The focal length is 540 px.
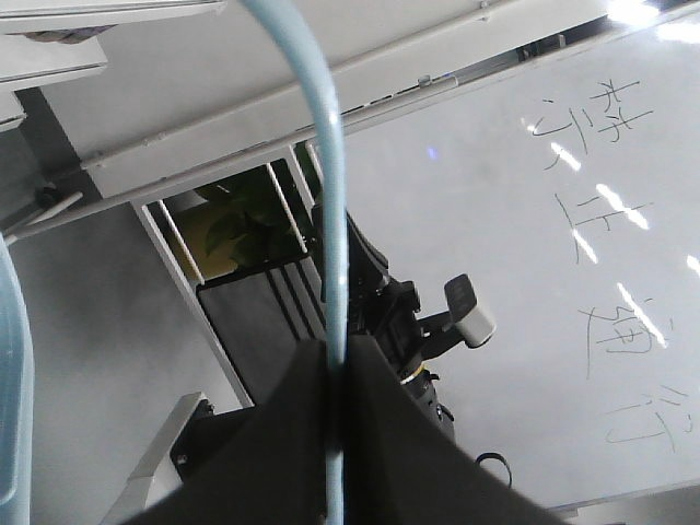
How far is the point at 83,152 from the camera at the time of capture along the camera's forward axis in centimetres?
141.4

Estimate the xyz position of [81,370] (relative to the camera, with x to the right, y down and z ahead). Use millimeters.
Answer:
(-665, 340, 1413)

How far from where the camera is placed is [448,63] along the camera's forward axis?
1260mm

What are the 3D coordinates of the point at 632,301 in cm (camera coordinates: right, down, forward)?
(61.8, 12.8, 112.5)

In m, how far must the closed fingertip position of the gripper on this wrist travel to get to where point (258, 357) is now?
1.187

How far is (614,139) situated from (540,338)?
44.4 centimetres

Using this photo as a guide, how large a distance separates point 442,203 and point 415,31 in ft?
1.415

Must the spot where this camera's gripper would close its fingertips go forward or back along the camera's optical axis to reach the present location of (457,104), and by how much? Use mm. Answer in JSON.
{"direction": "forward", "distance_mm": 899}

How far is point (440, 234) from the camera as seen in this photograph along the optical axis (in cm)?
112.0

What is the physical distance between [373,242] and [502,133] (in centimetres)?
33.6

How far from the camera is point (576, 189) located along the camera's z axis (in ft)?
3.461

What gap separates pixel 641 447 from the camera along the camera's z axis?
1.252 m

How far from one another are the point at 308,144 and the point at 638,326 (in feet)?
2.600

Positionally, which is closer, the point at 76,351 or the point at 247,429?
the point at 247,429

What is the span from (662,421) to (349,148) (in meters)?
0.939

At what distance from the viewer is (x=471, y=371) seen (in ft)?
4.045

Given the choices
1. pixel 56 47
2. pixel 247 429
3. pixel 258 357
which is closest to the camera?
pixel 247 429

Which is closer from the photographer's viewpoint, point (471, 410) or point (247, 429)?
point (247, 429)

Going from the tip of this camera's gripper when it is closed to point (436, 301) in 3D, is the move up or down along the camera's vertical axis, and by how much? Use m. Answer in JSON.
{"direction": "down", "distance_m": 0.105}

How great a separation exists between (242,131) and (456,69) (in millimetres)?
544

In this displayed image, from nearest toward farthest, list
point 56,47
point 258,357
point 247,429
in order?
point 247,429 < point 56,47 < point 258,357

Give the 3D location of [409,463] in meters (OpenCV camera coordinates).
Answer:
(0.010, 0.029, 0.071)

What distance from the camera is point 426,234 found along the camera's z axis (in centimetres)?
112.3

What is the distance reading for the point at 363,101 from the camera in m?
1.309

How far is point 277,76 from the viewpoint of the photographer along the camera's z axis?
1.295 m

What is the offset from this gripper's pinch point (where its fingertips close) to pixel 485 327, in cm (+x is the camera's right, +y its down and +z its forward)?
(11.2, 3.6, 28.4)

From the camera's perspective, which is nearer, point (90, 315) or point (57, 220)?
point (57, 220)
